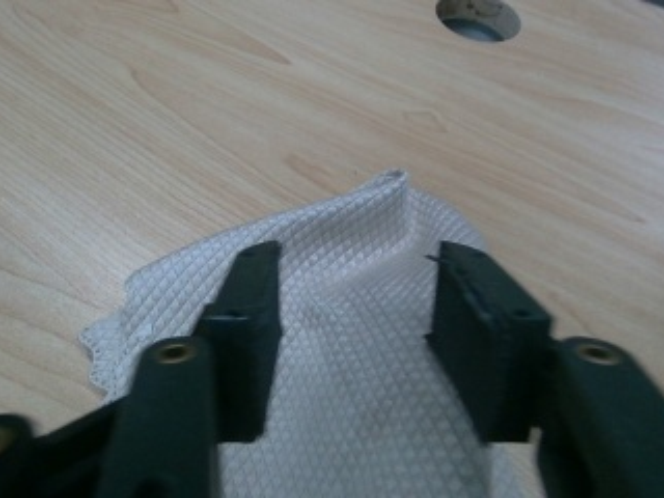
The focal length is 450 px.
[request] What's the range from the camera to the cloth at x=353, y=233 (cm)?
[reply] Depth: 15.2 cm.
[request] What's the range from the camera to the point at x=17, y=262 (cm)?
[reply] Depth: 15.4 cm.
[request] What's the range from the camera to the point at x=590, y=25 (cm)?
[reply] Depth: 26.4 cm.
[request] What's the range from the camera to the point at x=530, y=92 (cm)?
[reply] Depth: 22.7 cm.
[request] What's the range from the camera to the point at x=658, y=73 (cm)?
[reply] Depth: 24.5 cm.
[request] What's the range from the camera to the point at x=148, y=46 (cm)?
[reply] Depth: 22.0 cm.
